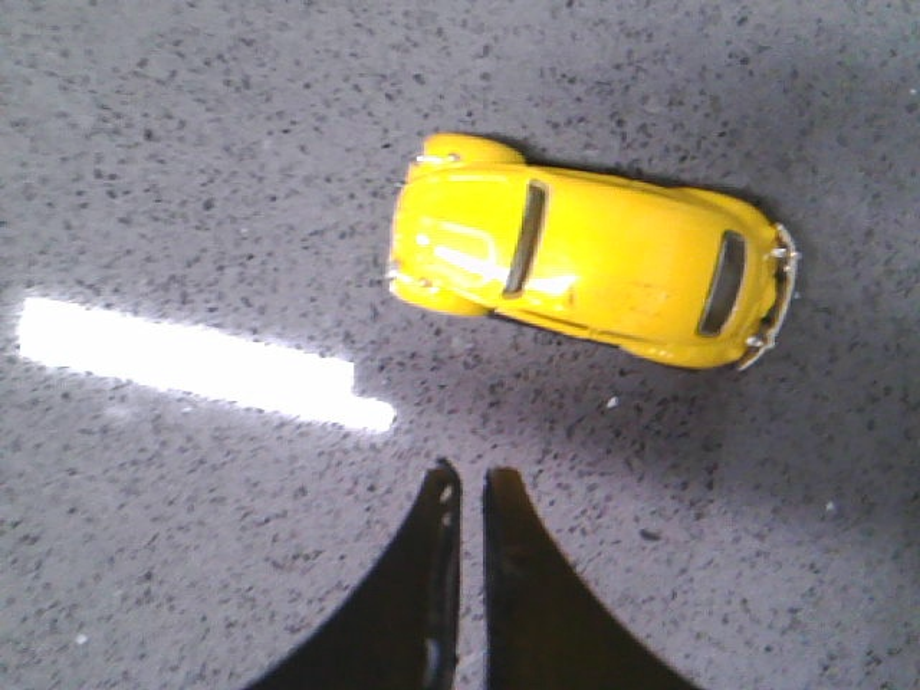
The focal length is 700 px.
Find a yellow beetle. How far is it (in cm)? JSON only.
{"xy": [672, 273], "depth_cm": 17.3}
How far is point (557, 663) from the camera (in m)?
0.064
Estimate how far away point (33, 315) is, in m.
0.222
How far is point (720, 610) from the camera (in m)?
0.216
